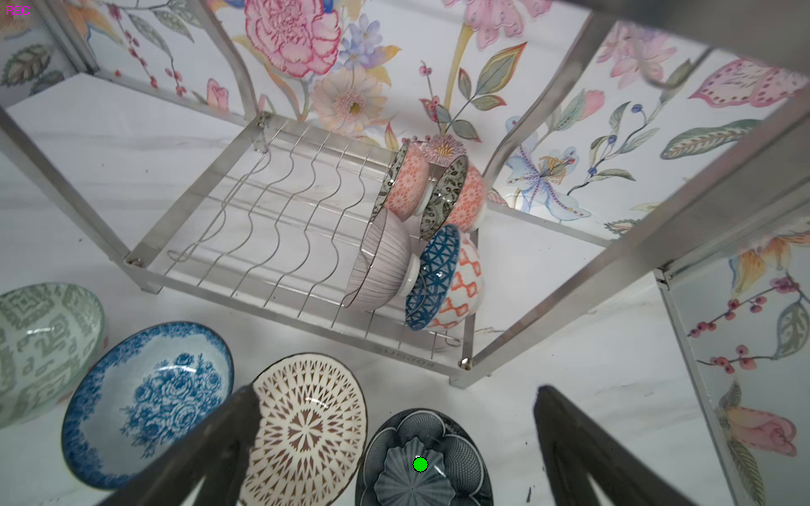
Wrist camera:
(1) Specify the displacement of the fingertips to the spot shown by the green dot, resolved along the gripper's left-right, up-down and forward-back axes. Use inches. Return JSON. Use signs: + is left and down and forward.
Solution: {"left_in": -1.1, "down_in": 8.5, "forward_in": 3.5}
